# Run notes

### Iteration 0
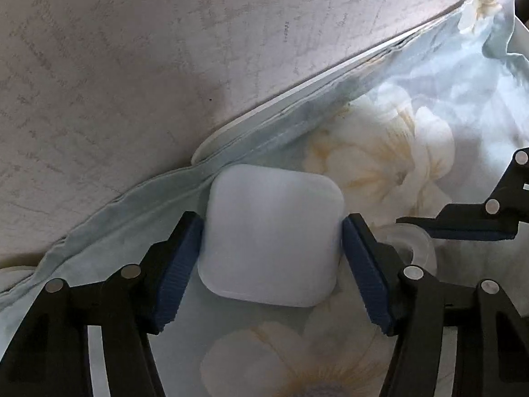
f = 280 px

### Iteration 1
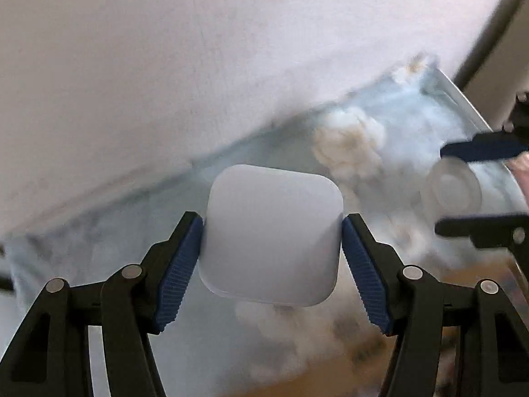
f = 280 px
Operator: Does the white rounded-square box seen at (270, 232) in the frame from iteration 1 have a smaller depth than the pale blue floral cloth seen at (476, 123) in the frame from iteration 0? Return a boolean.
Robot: true
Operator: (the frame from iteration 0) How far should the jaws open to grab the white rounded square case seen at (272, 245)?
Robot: 5.5 centimetres
